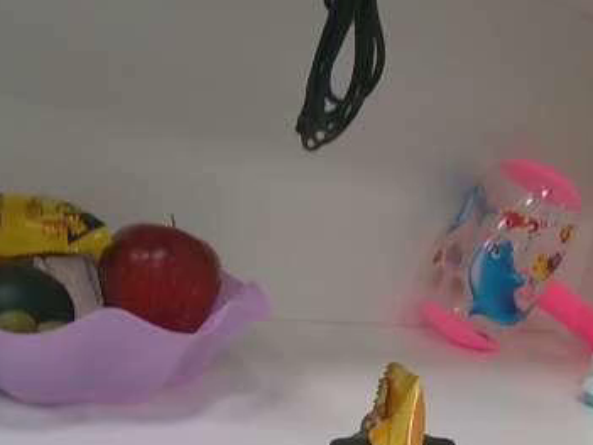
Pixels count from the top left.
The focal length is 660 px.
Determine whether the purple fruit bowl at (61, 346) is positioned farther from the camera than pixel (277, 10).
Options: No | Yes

No

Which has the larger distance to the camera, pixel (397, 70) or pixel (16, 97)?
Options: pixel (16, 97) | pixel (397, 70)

pixel (397, 70)

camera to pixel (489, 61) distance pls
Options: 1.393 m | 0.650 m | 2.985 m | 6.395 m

0.650 m

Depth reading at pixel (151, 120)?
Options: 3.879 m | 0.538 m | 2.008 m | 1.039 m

0.538 m

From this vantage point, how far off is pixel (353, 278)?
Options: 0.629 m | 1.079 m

0.629 m

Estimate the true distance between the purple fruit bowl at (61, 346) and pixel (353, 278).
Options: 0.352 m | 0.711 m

0.352 m

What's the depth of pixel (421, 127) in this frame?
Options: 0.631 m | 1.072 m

0.631 m

